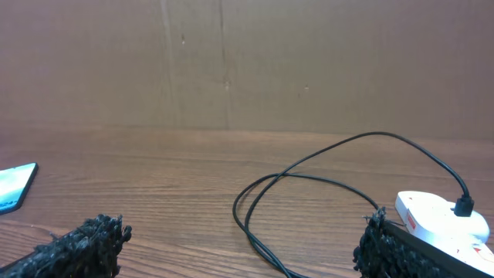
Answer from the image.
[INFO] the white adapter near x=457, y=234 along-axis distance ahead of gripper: 11.9 cm
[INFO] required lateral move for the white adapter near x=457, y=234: right
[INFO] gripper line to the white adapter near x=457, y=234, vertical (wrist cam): 12.3 cm down
